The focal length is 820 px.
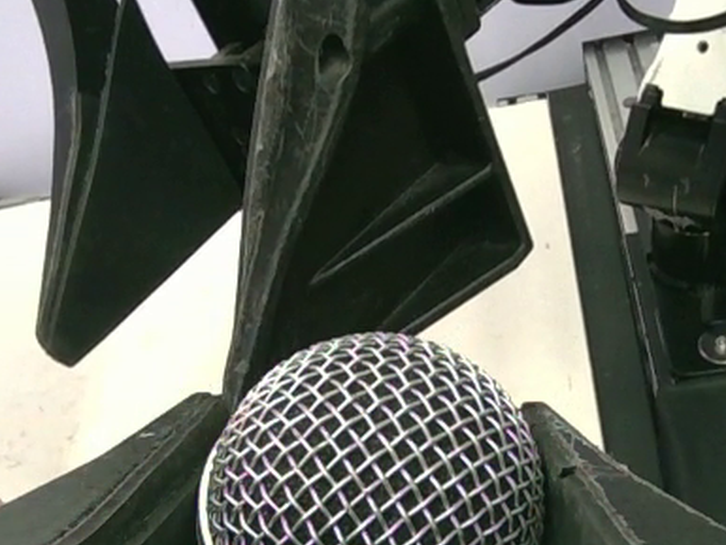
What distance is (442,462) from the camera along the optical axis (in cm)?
9.9

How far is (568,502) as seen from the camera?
100 millimetres

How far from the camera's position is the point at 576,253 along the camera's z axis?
63.9 centimetres

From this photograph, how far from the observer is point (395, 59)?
0.17 meters

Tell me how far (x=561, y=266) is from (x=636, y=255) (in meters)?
0.06

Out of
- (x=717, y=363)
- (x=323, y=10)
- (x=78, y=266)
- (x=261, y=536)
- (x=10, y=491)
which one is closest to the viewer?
(x=261, y=536)

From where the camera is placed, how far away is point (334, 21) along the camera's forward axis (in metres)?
0.15

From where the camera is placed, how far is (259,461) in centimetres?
10.2

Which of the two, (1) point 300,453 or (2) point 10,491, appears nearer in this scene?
(1) point 300,453

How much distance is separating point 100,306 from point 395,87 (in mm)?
117

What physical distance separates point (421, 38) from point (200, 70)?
9.4cm

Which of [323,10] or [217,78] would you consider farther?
[217,78]

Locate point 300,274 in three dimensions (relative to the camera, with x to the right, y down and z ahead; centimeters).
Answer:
(-1.2, 0.1, 16.7)

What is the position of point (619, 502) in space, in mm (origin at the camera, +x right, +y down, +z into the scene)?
(30, 27, 92)

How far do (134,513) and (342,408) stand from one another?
28 mm

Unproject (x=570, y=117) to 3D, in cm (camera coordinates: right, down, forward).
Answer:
(19.3, -14.2, 75.7)

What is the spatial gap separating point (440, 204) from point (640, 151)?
1.183ft

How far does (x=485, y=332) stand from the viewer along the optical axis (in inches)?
24.04

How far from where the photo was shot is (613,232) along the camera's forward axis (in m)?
0.65

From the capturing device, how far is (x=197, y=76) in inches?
9.49

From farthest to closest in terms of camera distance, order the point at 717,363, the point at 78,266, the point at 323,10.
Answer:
the point at 717,363
the point at 78,266
the point at 323,10

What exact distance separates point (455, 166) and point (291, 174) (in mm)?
39

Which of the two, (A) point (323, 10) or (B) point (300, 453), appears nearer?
(B) point (300, 453)
